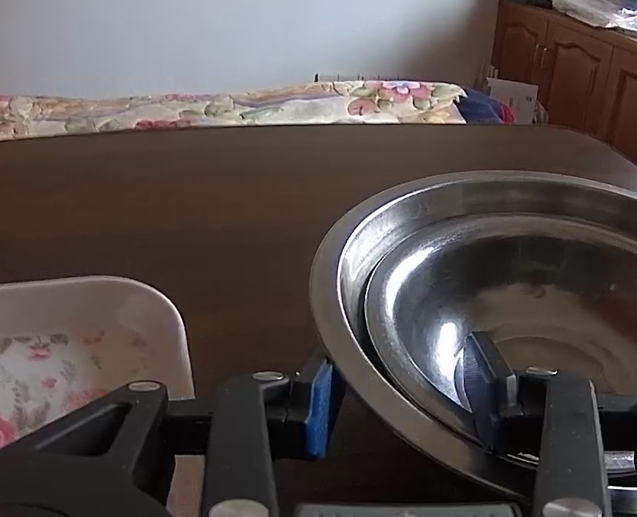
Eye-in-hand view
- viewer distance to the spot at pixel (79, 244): 30.9 cm
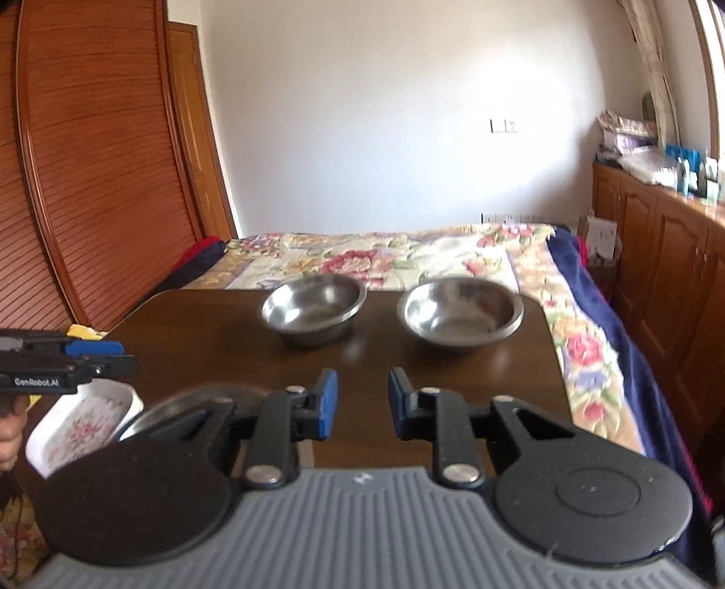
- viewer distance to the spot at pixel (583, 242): 111.6 cm
